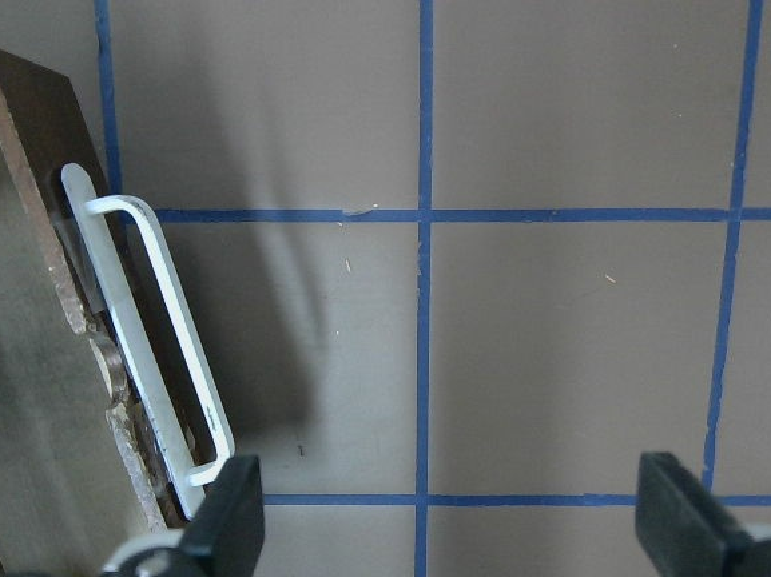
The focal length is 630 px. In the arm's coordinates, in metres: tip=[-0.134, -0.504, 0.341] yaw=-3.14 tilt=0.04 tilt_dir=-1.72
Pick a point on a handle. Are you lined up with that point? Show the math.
Handle: pixel (88, 207)
Going straight down, the gripper lands at: (425, 297)
Offset right in the image ≈ -0.176 m
Offset up in the image ≈ 0.071 m
Image right, in the arm's axes = (cos(yaw), sin(yaw)) = (cos(-3.14), sin(-3.14)) = (-1.000, -0.002)
Image up, in the arm's axes = (-sin(yaw), cos(yaw)) = (0.002, -1.000)
Move = offset right · image right + offset up · image up = -0.176 · (-1.000, -0.002) + 0.071 · (0.002, -1.000) = (0.176, -0.071) m
Target = tip + move = (-0.134, -0.504) + (0.176, -0.071) = (0.042, -0.575) m
Distance to move = √(0.176² + (-0.071)²) = 0.190 m
Lined up (within 0.02 m)? 0.190 ≥ 0.02, so no
